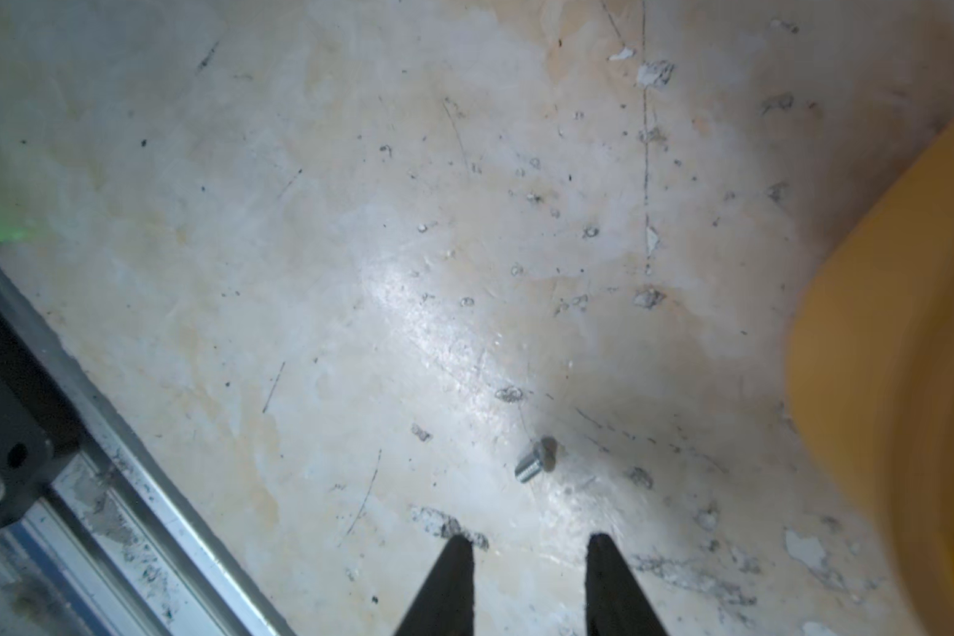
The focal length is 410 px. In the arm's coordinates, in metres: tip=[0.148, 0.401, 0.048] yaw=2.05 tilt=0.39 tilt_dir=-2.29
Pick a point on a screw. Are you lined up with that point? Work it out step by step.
Screw: at (538, 462)
Where the gripper would land: (525, 482)
Offset right in the picture ≈ 0.004 m
Offset up in the picture ≈ 0.008 m
Picture right, in the arm's axes = (cos(yaw), sin(yaw)) = (cos(2.05), sin(2.05)) = (-0.461, 0.887)
Picture up, in the arm's axes = (-sin(yaw), cos(yaw)) = (-0.887, -0.461)
Move = offset right × picture right + offset up × picture up = 0.004 × (-0.461, 0.887) + 0.008 × (-0.887, -0.461) = (-0.009, 0.000) m
Goal = tip + move = (0.148, 0.401) + (-0.009, 0.000) = (0.139, 0.401) m
Distance to move = √((-0.009)² + 0.000²) = 0.009 m
Lined up (within 0.02 m)? 0.009 < 0.02, so yes
